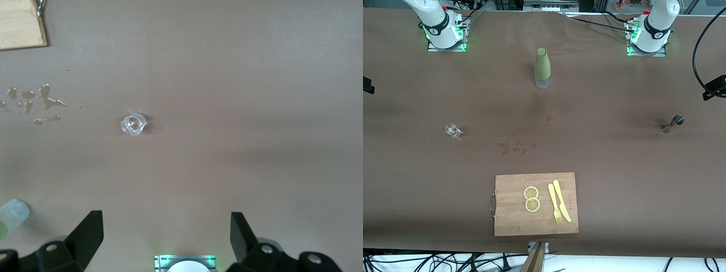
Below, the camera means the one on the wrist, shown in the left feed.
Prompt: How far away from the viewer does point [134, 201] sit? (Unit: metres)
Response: Around 0.643 metres

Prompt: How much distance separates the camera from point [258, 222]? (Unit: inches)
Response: Around 25.8 inches

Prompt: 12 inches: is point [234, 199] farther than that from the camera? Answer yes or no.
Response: Yes

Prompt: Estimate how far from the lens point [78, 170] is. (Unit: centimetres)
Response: Around 61.7 centimetres

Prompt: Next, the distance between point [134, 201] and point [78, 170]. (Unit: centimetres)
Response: Around 18.6 centimetres

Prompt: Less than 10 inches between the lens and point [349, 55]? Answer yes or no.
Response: No

